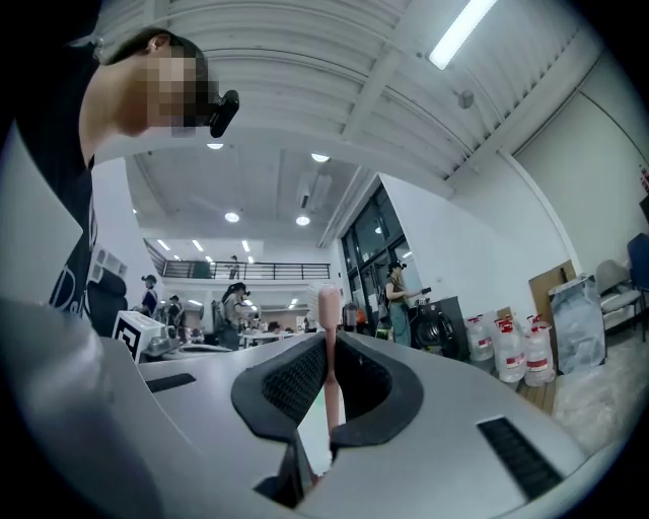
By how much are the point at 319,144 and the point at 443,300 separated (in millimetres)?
2215

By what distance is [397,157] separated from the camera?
1597mm

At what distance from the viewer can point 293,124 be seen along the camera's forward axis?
1.15 m

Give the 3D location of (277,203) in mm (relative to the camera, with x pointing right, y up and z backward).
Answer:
(-2124, 2089, -5519)

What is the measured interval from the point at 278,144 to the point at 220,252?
22.168ft

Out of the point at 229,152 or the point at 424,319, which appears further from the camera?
the point at 229,152

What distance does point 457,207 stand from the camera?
6.534 feet

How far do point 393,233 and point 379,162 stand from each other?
2.68 m

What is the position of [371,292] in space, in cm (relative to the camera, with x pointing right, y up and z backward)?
(123.3, -110.7, -465.8)

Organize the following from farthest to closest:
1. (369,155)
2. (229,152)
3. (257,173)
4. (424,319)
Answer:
1. (257,173)
2. (229,152)
3. (424,319)
4. (369,155)

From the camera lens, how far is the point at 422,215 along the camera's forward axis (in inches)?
105.54

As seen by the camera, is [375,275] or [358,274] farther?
[358,274]

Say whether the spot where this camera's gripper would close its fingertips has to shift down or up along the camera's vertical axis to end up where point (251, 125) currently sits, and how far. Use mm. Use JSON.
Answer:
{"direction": "up", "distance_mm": 1202}

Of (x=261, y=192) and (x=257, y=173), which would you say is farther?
(x=261, y=192)

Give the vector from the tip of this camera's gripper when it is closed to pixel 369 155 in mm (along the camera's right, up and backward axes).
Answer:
(406, 1148, -1336)

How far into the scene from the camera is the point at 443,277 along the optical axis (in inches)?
89.14

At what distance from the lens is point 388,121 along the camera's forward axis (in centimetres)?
127.6

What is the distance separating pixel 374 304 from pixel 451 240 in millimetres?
2985

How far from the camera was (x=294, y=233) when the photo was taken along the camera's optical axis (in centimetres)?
703.5

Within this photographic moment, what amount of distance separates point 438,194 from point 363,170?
8.894 ft

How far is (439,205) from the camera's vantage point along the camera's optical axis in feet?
7.59

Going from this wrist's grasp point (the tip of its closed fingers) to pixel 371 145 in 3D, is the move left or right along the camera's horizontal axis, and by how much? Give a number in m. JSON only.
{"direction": "right", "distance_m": 0.448}

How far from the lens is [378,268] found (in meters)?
4.41

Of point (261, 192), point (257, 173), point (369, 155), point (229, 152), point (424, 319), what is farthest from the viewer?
point (261, 192)

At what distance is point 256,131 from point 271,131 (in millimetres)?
136

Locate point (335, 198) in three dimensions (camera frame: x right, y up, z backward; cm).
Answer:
(10.4, 228.2, -565.8)

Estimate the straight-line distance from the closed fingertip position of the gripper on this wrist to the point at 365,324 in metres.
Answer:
5.25
